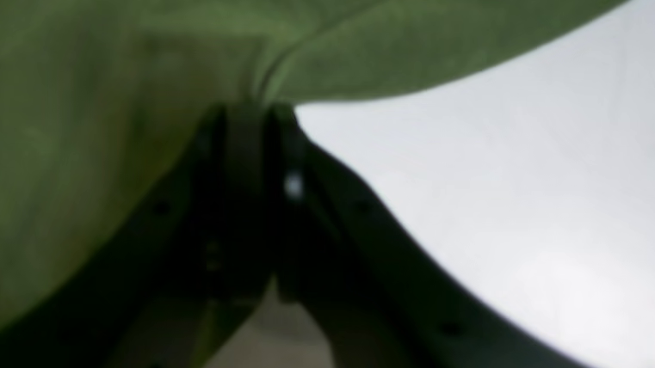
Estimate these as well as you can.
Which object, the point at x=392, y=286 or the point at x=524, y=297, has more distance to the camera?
The farther one is the point at x=524, y=297.

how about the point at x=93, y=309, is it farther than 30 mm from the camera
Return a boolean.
True

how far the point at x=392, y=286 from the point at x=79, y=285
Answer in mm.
I'd say 43 mm.

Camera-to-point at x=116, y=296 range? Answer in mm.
Roughly 61 mm.

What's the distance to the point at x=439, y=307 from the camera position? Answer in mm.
Approximately 63 mm.

